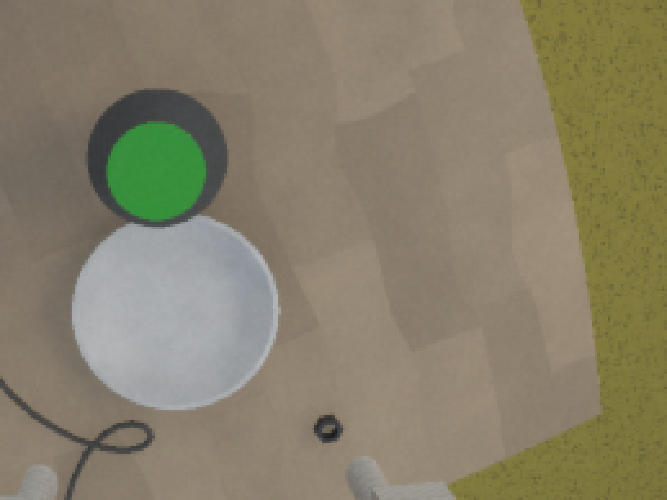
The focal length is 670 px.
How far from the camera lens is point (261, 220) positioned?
1.250 feet

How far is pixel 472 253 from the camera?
419mm

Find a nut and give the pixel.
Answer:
(333, 434)

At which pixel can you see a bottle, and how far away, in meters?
(155, 158), 0.194 meters

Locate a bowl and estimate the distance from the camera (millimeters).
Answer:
[176, 313], 376 millimeters

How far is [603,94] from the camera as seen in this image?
47.25 inches

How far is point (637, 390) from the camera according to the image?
1.379 m

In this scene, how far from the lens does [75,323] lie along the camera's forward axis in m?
0.343

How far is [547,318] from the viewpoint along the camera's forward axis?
44.5 cm

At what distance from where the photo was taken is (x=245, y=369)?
14.82 inches
